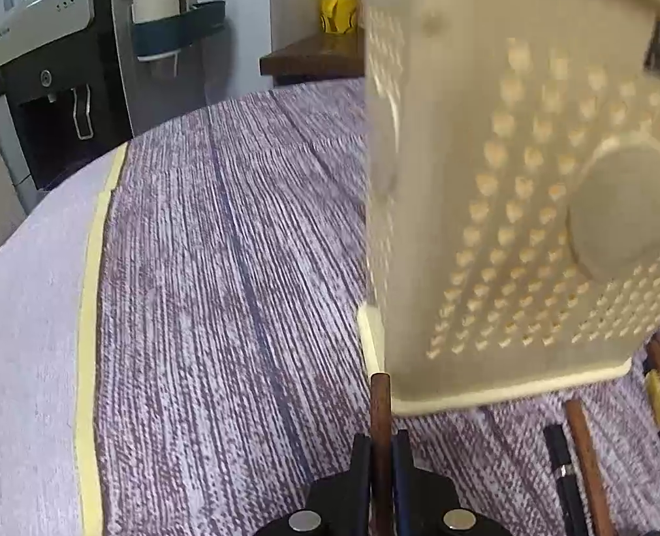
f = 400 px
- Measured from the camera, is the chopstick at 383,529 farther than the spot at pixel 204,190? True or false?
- false
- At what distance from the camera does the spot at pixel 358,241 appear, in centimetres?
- Roughly 22.0cm.
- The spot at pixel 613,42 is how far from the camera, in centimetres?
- 5.2cm.
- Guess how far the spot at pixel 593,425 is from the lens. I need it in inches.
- Maybe 5.2in.
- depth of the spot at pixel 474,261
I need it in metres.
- Roughly 0.091m.
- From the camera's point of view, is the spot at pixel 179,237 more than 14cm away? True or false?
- true
